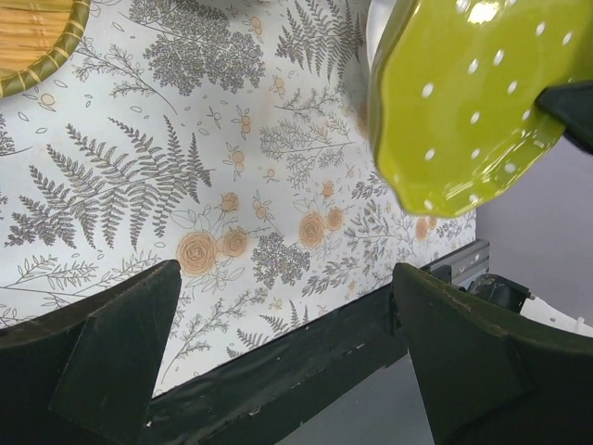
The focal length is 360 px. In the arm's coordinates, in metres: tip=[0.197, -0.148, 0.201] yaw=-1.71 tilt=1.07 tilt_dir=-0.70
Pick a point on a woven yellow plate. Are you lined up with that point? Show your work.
Woven yellow plate: at (42, 31)
Going straight down, the gripper lands at: (122, 241)
Offset right in the picture ≈ -0.055 m
Offset up in the picture ≈ 0.134 m
Picture right, in the arm's axes = (cos(yaw), sin(yaw)) = (cos(-1.71), sin(-1.71)) = (-0.139, -0.990)
Picture up, in the arm's axes = (-sin(yaw), cos(yaw)) = (0.990, -0.139)
Move = offset right * picture right + offset up * picture up = -0.055 * (-0.139, -0.990) + 0.134 * (0.990, -0.139) = (0.140, 0.036) m
Goal = tip + move = (0.197, -0.148) + (0.140, 0.036) = (0.337, -0.112) m
Distance to move = sqrt(0.140^2 + 0.036^2) = 0.145 m
Lined up (within 0.02 m)? 0.145 >= 0.02, so no
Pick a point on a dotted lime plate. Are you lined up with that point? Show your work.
Dotted lime plate: at (460, 76)
Going straight down, the gripper lands at: (122, 241)
Offset right in the picture ≈ 0.121 m
Offset up in the picture ≈ 0.105 m
Picture right, in the arm's axes = (cos(yaw), sin(yaw)) = (cos(-1.71), sin(-1.71)) = (-0.139, -0.990)
Picture up, in the arm's axes = (-sin(yaw), cos(yaw)) = (0.990, -0.139)
Move = offset right * picture right + offset up * picture up = 0.121 * (-0.139, -0.990) + 0.105 * (0.990, -0.139) = (0.087, -0.134) m
Goal = tip + move = (0.197, -0.148) + (0.087, -0.134) = (0.284, -0.282) m
Distance to move = sqrt(0.087^2 + (-0.134)^2) = 0.160 m
Lined up (within 0.02 m)? 0.160 >= 0.02, so no
